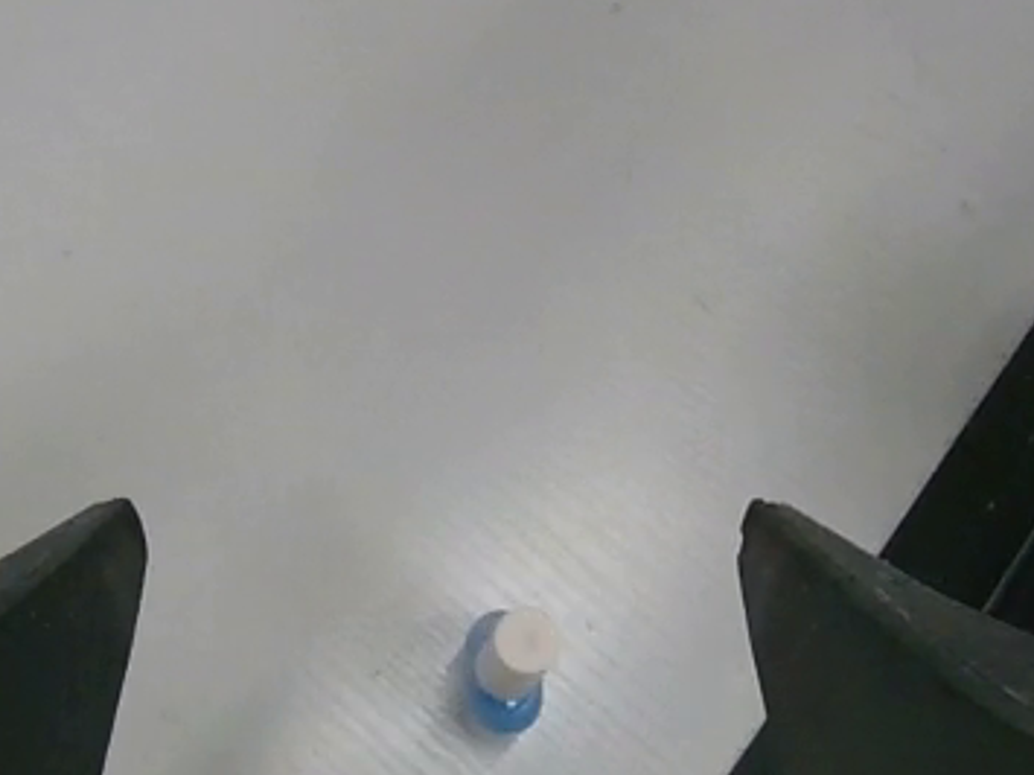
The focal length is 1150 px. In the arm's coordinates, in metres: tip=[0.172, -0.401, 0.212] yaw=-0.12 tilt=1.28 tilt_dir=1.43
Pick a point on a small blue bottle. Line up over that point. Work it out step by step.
Small blue bottle: pixel (514, 648)
Spot straight below the gripper: (412, 712)
Gap right in the picture ≈ 0.023 m
Gap up in the picture ≈ 0.008 m
Picture right, in the arm's axes = (cos(yaw), sin(yaw)) = (cos(-0.12), sin(-0.12)) = (0.993, -0.120)
Picture up, in the arm's axes = (-sin(yaw), cos(yaw)) = (0.120, 0.993)
Move = gap right * picture right + gap up * picture up = 0.023 * (0.993, -0.120) + 0.008 * (0.120, 0.993) = (0.024, 0.005) m
New position = tip + move = (0.172, -0.401) + (0.024, 0.005) = (0.196, -0.396) m
Length of the move = sqrt(0.024^2 + 0.005^2) = 0.025 m
Lined up already (within 0.02 m)? 0.025 >= 0.02, so no
